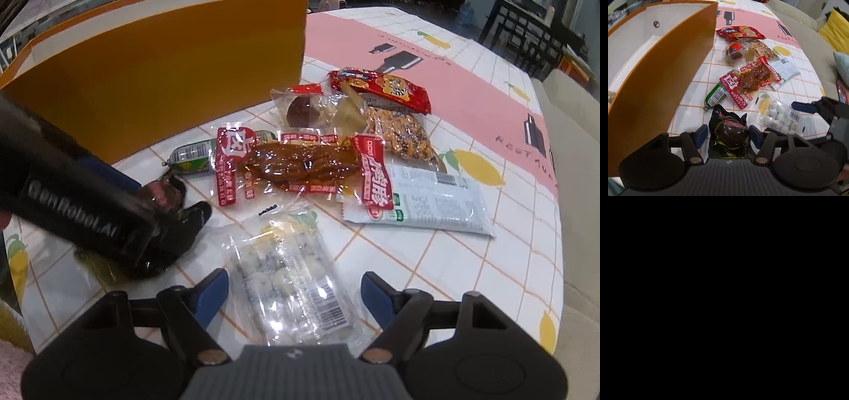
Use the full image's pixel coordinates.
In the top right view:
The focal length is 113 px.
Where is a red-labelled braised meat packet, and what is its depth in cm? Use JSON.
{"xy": [751, 78], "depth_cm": 19.4}
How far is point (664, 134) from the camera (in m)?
0.09
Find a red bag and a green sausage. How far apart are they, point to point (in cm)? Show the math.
Red bag: pixel (740, 33), depth ≈ 25.4 cm
Green sausage: pixel (715, 95), depth ≈ 17.0 cm
Difference in the image plane ≈ 17.5 cm
Depth difference = 25.4 − 17.0 = 8.4 cm
Total distance = √(difference in the image plane² + depth difference²) = √(17.5² + 8.4²) = 19.4 cm
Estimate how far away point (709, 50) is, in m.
0.23
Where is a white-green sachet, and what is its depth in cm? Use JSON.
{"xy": [784, 71], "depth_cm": 24.0}
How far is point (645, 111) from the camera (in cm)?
8.7
